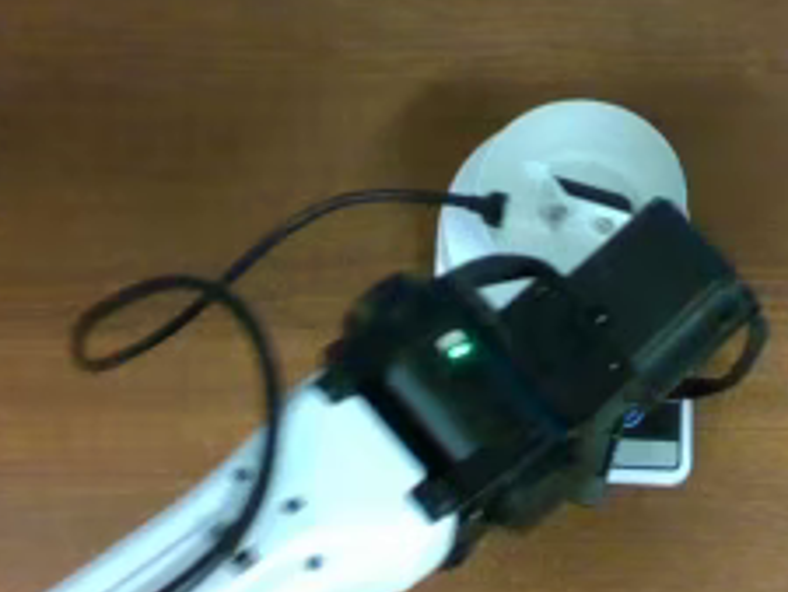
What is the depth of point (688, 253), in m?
0.541
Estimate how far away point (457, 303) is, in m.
0.501
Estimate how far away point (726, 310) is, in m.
0.561
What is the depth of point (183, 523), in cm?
45.7
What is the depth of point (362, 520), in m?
0.462
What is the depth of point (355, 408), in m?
0.479
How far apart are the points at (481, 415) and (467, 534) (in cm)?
4.1
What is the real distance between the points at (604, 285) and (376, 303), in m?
0.083
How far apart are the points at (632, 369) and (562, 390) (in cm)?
4.9
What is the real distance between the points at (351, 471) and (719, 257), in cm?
15.3
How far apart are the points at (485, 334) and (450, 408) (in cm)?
2.8
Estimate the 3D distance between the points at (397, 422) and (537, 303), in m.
0.091
